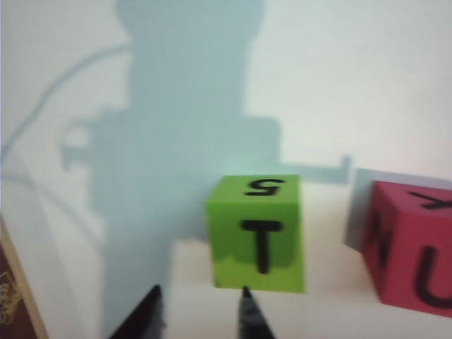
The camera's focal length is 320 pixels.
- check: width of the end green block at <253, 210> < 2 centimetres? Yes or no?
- No.
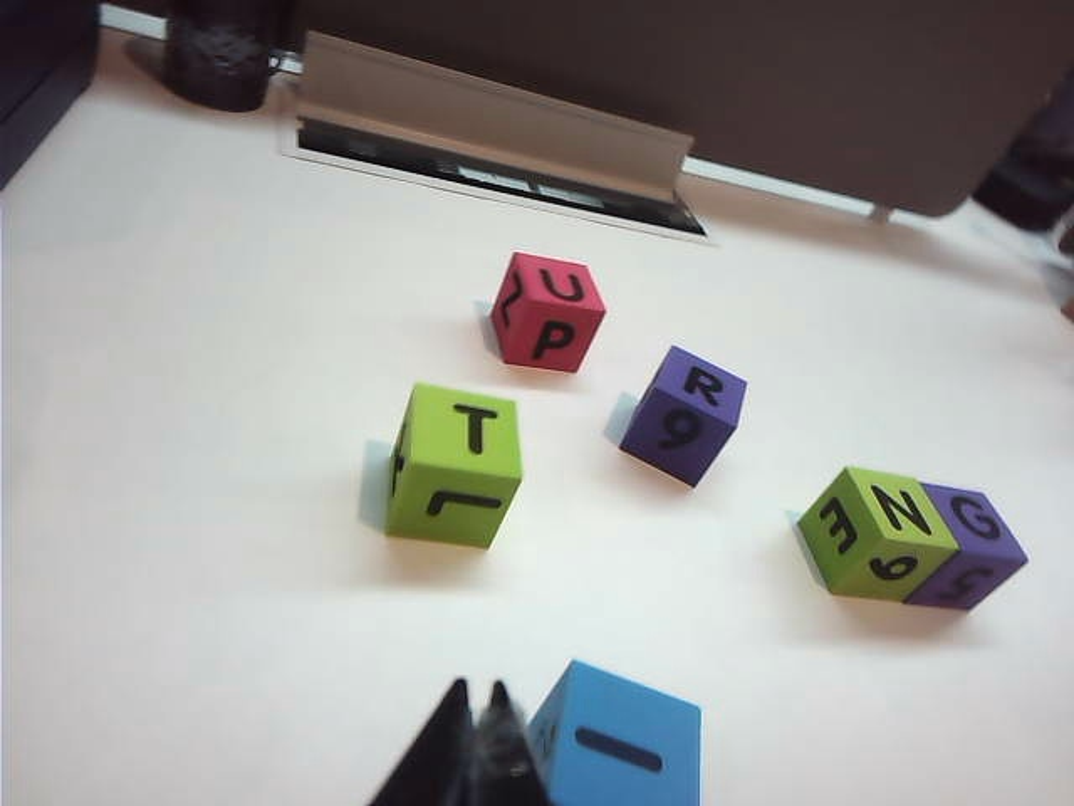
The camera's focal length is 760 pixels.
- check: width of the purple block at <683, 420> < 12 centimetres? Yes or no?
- Yes.
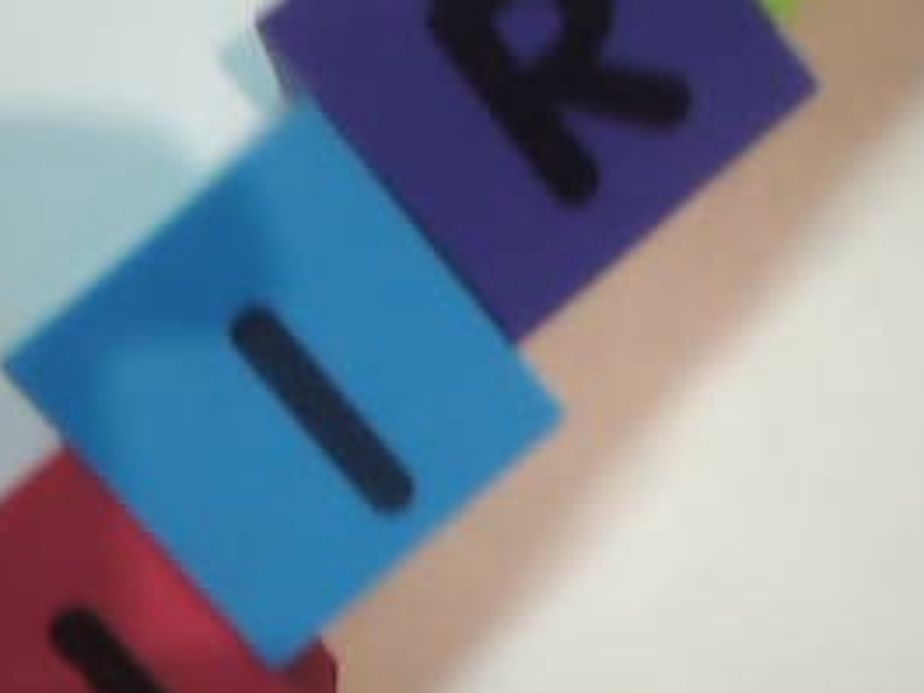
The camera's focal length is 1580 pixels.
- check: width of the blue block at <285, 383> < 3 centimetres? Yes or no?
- No.
